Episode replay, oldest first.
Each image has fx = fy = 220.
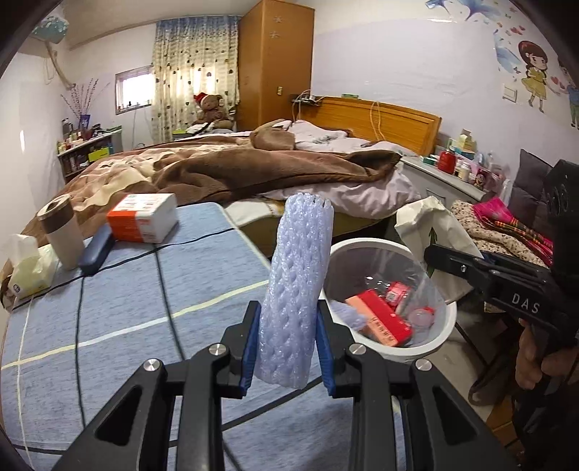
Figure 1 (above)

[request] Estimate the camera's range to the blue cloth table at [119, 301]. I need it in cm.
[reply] 25.6 cm
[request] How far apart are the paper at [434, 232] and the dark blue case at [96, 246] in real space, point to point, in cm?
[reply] 51.4 cm
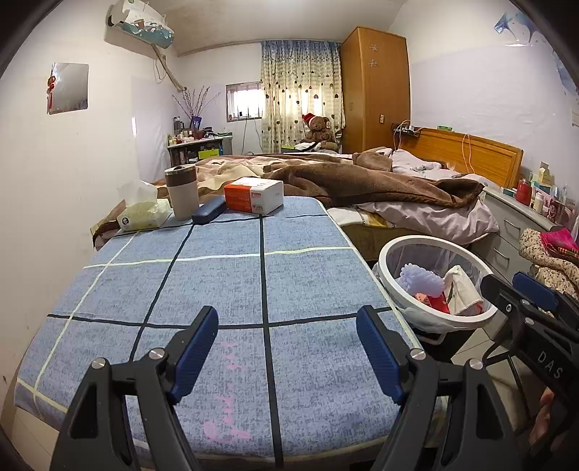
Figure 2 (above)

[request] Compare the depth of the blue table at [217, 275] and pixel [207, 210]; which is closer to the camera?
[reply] The blue table at [217, 275]
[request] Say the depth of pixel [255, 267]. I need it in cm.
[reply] 34.5 cm
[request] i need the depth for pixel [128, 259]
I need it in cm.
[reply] 37.1 cm
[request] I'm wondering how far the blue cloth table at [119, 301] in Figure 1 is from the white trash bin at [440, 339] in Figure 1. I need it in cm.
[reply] 45.1 cm
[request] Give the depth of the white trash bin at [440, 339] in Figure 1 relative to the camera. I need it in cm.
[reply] 22.4 cm
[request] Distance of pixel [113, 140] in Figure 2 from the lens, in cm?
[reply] 121.6 cm
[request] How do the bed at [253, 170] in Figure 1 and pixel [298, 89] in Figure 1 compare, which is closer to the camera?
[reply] The bed at [253, 170] in Figure 1
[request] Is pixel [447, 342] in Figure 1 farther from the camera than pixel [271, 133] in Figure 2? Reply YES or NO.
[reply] NO
